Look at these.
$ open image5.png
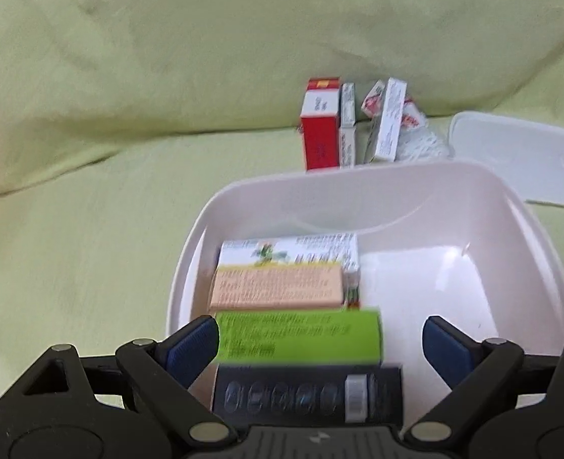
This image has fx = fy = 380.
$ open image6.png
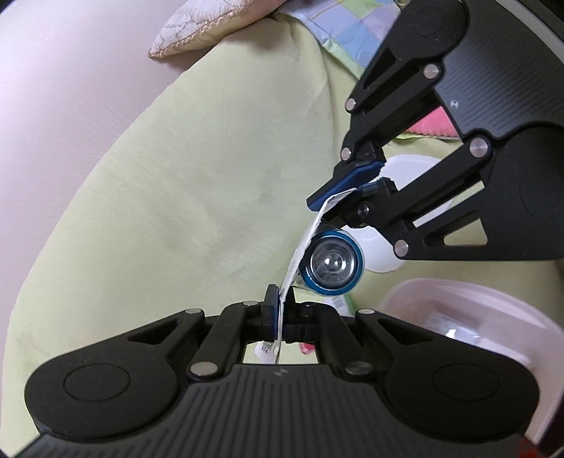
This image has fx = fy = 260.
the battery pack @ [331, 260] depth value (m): 0.13
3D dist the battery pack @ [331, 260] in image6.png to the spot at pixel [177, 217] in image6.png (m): 0.23
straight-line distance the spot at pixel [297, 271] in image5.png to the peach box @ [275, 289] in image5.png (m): 0.02
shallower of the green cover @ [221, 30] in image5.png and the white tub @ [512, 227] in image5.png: white tub
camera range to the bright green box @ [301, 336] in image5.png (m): 0.25
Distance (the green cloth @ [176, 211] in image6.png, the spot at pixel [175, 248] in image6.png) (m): 0.04
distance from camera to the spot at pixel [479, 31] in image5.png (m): 0.47
